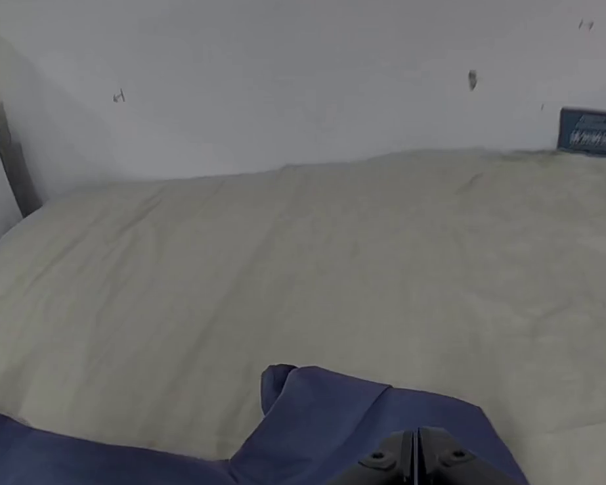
I want the depth gap: how far behind the raised sleeve @ <288, 389> is the spot at pixel <416, 254>? Roughly is fine. Reply in plain English.
Answer:
0.17m farther.
Guess how far the spot at pixel <581, 461> is from the lens. Roughly is fine. Reply in plain English.
Answer:
Looks like 0.19m.
Need depth of the spot at pixel <285, 144> from the camera. Roughly is fine. Reply in plain English.
Answer:
That's 0.95m.
From the camera's point of view, is the spot at pixel <466, 313> more than 0.7m away?
Answer:
no
